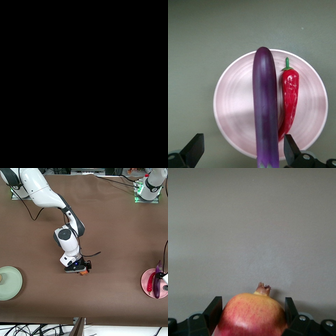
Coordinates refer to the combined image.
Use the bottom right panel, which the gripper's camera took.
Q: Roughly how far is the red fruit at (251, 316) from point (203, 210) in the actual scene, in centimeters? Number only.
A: 21.9
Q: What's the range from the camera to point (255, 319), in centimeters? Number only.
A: 12.2
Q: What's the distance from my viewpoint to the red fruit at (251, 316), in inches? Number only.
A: 4.9
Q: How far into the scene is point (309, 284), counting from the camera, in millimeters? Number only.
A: 174
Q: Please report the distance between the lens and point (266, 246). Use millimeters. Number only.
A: 207
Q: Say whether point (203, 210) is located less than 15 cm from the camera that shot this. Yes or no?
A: No.
